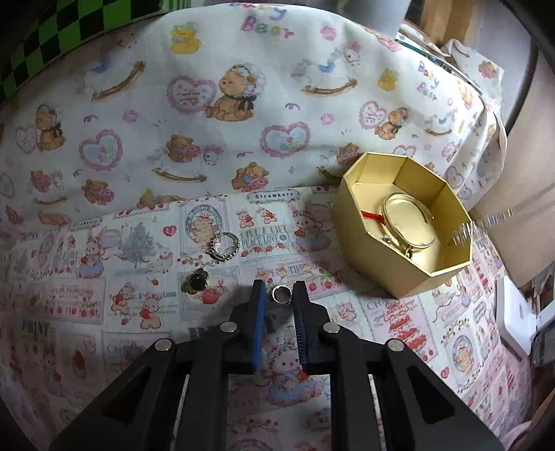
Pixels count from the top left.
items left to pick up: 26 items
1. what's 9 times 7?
it's 63
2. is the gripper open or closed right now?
it's nearly closed, with the tips pinching a small shiny item.
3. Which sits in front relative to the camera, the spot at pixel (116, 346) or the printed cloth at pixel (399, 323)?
The spot at pixel (116, 346)
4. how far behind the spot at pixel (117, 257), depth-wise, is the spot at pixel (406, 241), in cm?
Approx. 2.6 centimeters
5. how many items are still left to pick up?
there are 26 items left to pick up.
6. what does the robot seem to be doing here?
sorting small jewelry into a box
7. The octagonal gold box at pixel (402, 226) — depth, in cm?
Approx. 16.9 centimeters
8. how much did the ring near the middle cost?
can't tell from a photo
